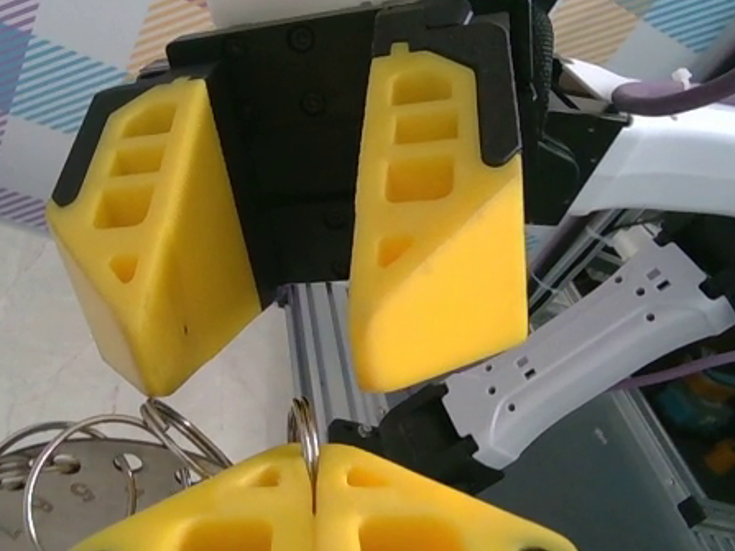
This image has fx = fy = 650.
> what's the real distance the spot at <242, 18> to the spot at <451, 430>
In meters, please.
About 0.388 meters.
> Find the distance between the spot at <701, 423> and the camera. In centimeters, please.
About 282.6 centimeters.
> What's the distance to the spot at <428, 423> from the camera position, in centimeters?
About 49.3 centimeters.
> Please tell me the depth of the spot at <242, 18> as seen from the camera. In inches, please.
About 5.9 inches.
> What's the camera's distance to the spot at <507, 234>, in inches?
About 3.8 inches.
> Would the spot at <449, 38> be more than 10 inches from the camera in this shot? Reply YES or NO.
NO.
